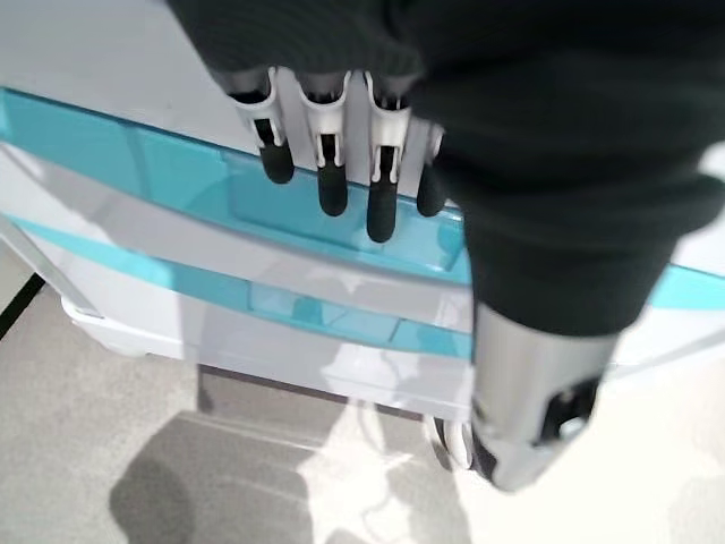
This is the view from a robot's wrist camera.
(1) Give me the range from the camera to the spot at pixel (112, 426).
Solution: 49 centimetres
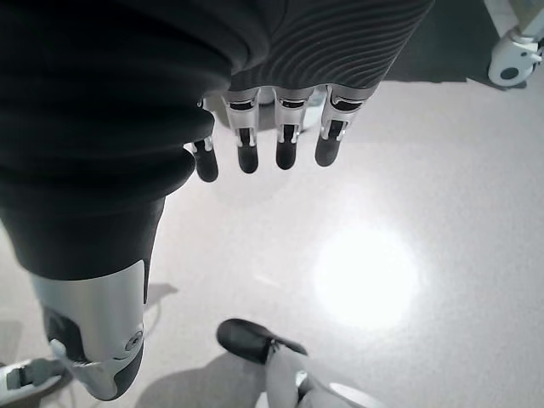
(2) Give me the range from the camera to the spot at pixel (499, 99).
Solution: 67 centimetres
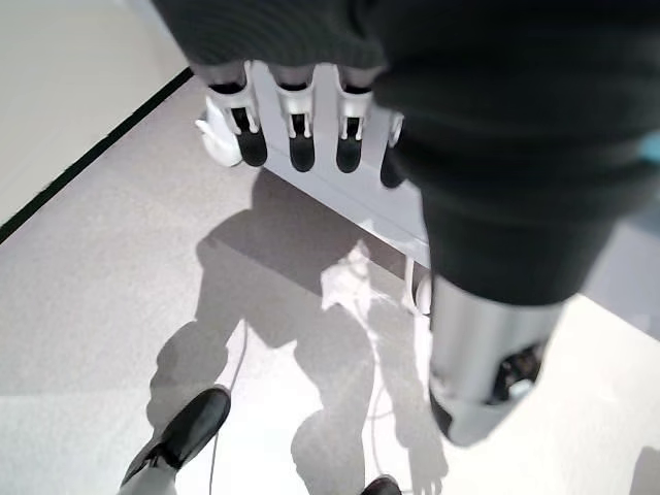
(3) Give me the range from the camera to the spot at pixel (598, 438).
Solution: 69 centimetres
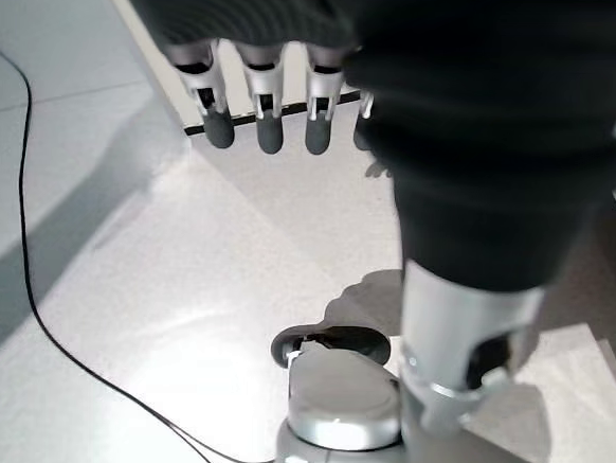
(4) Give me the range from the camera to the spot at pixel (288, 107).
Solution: 66 centimetres
